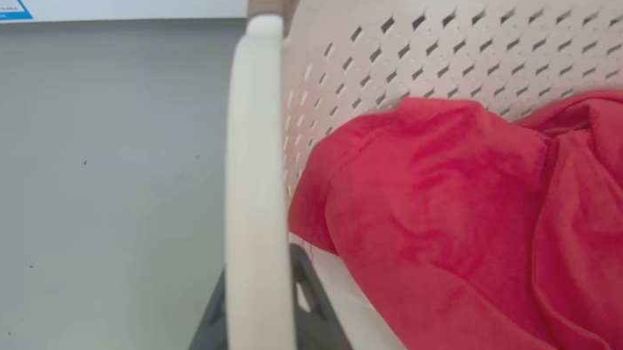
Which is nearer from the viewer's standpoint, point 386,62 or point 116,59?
point 386,62

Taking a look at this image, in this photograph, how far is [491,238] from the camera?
21.8cm

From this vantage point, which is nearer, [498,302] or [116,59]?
[498,302]

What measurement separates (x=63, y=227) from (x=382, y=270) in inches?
6.95

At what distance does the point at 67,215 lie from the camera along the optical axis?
230 millimetres

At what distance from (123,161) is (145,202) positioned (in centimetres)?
2.9

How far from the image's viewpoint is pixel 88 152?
242mm

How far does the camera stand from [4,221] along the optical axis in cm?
22.5

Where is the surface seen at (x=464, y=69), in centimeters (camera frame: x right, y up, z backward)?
(7.1, 5.0, -21.1)

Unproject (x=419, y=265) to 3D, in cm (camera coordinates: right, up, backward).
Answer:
(5.2, -4.4, -21.3)

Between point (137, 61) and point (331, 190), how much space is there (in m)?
0.148

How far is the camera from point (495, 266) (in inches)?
8.38

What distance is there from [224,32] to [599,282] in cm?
24.2

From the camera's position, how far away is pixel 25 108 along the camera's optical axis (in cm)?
24.6

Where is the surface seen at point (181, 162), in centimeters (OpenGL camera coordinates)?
(-7.7, 0.7, -24.7)

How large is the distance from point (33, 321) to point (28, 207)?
0.208 ft

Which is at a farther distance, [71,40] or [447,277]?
[71,40]

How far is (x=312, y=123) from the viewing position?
0.209 meters

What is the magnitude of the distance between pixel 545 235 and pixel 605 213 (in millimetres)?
25

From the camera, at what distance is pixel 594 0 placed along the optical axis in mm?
179

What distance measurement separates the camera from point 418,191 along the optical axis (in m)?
0.226
